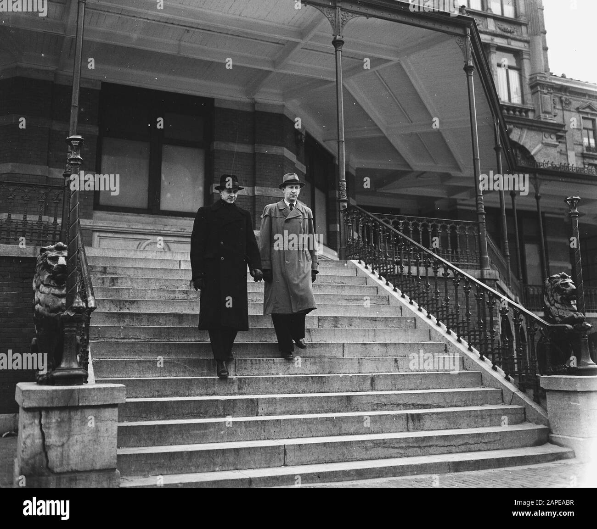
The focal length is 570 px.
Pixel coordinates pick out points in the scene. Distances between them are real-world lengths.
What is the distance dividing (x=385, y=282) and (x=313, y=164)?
6.75 metres

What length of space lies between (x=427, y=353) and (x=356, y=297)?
1.58 m

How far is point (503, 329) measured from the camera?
717 centimetres

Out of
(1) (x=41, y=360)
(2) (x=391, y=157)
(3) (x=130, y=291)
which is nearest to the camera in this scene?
(1) (x=41, y=360)

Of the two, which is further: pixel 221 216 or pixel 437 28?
pixel 437 28

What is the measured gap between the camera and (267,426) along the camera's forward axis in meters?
5.20

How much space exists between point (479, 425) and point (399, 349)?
4.58 feet

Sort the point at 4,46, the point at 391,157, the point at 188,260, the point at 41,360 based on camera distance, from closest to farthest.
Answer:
the point at 41,360, the point at 188,260, the point at 4,46, the point at 391,157

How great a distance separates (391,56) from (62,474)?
10128 mm

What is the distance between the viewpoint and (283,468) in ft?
15.7

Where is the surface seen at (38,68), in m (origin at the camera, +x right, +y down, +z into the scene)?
(-5.04, -3.80, 10.98)

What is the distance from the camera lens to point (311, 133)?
14.5m

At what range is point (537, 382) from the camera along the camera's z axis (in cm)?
659

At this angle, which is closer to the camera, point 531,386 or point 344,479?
point 344,479

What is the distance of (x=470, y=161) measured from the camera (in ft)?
54.3

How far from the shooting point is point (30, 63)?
1092 centimetres

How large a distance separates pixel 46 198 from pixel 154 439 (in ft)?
17.4

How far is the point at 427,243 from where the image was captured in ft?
53.7

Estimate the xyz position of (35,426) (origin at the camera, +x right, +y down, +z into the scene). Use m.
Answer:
(-1.90, 1.17, 4.09)

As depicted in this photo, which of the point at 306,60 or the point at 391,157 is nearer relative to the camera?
the point at 306,60

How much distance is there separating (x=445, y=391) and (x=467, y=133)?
33.0 ft

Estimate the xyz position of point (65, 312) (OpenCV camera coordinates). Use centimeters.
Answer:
(-183, 37, 445)

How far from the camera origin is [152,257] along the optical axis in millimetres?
9289
